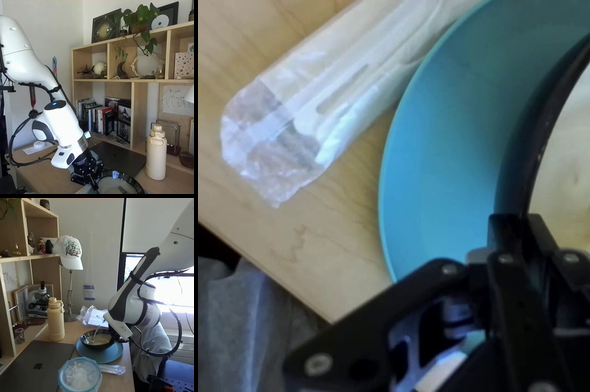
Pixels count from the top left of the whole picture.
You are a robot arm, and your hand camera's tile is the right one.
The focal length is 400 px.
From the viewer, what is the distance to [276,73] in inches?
7.65

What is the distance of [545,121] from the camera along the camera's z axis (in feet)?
0.490

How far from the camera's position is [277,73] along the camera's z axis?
19.5 centimetres

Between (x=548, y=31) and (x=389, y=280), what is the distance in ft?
0.590

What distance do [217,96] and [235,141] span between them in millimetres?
22

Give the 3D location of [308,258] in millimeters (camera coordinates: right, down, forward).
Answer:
(-47, 35, 229)

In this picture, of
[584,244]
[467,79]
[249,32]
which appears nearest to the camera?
[249,32]

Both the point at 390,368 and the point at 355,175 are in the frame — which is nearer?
the point at 390,368

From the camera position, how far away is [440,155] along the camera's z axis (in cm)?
23.3

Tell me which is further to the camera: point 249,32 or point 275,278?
point 275,278

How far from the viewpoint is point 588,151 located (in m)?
0.251

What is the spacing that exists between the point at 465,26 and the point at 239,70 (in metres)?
0.117

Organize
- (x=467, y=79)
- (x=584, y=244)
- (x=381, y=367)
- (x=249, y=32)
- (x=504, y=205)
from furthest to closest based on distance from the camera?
1. (x=584, y=244)
2. (x=467, y=79)
3. (x=249, y=32)
4. (x=504, y=205)
5. (x=381, y=367)

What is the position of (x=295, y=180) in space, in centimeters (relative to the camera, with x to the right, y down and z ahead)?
(-5.0, -0.8, 21.5)

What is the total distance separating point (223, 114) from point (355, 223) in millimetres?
86

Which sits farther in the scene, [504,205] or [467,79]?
[467,79]

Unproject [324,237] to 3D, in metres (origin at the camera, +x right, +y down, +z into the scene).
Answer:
(-0.038, 0.023, 0.229)

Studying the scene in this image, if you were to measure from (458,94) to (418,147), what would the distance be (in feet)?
0.122

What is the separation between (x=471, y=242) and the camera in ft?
0.854

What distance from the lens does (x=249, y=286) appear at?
0.219 metres

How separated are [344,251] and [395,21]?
0.416 feet

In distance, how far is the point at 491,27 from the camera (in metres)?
0.217

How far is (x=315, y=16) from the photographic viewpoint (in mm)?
199
